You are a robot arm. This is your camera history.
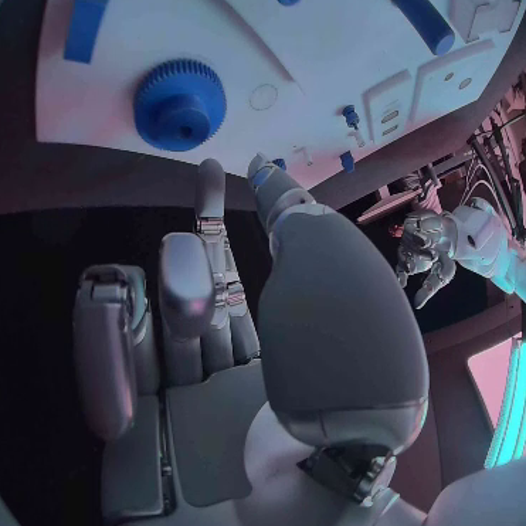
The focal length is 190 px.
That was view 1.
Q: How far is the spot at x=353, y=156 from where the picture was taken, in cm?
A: Approx. 27.0 cm
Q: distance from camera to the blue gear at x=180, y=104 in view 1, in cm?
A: Approx. 8.5 cm
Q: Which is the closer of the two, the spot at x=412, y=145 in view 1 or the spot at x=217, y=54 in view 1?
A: The spot at x=217, y=54 in view 1
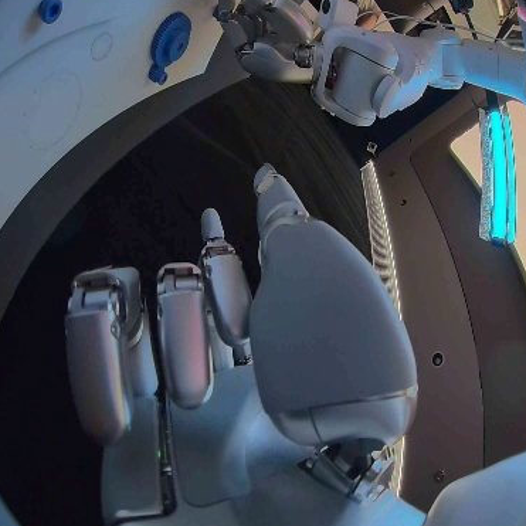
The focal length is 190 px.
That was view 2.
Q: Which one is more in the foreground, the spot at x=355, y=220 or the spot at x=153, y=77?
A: The spot at x=153, y=77
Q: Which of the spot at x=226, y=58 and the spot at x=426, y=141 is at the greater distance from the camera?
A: The spot at x=426, y=141
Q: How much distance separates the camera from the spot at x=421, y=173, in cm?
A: Approx. 150.0 cm
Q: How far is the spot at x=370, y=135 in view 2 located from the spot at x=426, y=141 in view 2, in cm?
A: Approx. 71.7 cm
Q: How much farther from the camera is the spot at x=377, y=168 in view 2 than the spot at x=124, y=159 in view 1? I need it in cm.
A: 193.8 cm
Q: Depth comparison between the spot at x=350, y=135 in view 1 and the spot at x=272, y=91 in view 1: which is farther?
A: The spot at x=350, y=135 in view 1
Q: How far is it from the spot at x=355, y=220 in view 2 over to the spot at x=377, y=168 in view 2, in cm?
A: Approx. 98.2 cm
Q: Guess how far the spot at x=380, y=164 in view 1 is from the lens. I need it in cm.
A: Approx. 35.8 cm
